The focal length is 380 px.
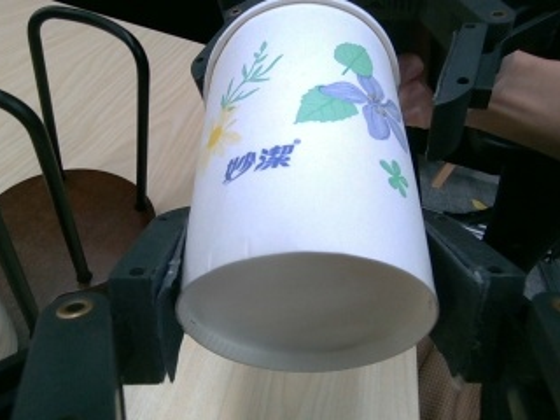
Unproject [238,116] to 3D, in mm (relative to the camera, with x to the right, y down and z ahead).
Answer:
(-9, -20, 79)

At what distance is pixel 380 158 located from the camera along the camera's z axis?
0.072m

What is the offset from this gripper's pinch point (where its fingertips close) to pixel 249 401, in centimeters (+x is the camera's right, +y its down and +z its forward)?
(-2.1, 9.3, 8.5)

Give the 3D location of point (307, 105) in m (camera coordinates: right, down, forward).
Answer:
(0.005, -0.020, 0.075)

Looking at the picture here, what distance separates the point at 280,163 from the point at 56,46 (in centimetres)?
46.5

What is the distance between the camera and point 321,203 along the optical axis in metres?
0.061

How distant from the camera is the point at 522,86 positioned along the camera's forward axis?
233mm

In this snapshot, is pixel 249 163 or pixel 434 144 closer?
pixel 249 163

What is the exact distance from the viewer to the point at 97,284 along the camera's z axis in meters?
0.214

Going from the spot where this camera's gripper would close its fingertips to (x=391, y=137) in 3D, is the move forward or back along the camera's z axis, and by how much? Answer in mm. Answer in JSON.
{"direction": "back", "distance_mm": 36}

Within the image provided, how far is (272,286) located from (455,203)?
1.543m

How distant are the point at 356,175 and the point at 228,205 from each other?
0.074 feet

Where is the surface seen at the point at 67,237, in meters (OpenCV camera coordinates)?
(-0.106, 0.014, 0.184)

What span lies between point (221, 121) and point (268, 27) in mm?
30

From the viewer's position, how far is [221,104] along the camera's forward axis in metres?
0.088

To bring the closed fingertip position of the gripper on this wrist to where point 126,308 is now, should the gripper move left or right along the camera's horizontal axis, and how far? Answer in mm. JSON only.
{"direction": "left", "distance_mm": 31}

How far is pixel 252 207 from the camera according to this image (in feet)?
0.207

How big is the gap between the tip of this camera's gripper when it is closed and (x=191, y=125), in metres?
0.281

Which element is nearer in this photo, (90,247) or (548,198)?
(90,247)

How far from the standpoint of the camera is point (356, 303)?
6.8cm

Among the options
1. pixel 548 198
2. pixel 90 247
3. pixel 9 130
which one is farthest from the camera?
pixel 548 198

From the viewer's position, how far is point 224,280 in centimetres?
6.3

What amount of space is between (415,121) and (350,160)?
149 mm

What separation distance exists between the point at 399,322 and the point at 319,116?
0.138ft

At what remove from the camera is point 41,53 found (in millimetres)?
205

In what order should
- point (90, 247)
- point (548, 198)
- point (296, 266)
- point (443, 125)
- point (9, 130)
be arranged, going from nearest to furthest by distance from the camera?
1. point (296, 266)
2. point (443, 125)
3. point (90, 247)
4. point (9, 130)
5. point (548, 198)

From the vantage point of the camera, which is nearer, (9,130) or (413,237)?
(413,237)
